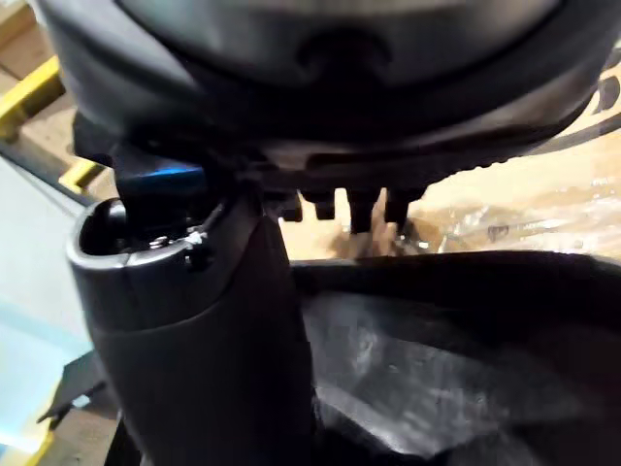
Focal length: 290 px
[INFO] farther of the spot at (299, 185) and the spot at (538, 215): The spot at (538, 215)
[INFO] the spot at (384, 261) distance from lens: 4.7 inches
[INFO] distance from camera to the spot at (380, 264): 4.9 inches
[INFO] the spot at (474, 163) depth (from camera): 2.7 inches
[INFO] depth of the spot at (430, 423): 4.5 inches
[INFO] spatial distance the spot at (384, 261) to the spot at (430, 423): 2.6 inches
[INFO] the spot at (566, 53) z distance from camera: 1.9 inches
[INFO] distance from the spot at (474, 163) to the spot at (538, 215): 3.3 inches
